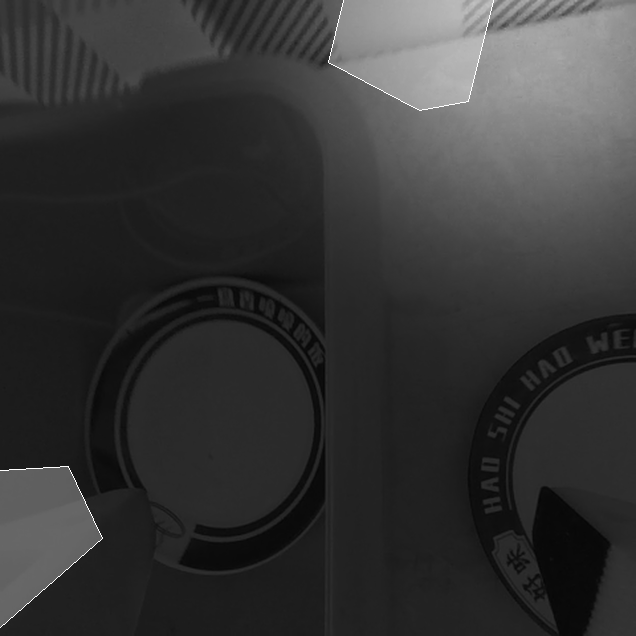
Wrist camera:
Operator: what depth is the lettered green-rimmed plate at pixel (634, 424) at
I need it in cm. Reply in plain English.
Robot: Around 28.4 centimeters.
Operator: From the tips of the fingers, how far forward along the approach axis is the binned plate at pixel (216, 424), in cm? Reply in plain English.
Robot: Approx. 20.4 centimeters.
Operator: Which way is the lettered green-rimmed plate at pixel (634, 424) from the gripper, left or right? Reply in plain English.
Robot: From what I can see, right.
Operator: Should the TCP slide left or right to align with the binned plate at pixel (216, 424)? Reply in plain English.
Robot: Left for the binned plate at pixel (216, 424).
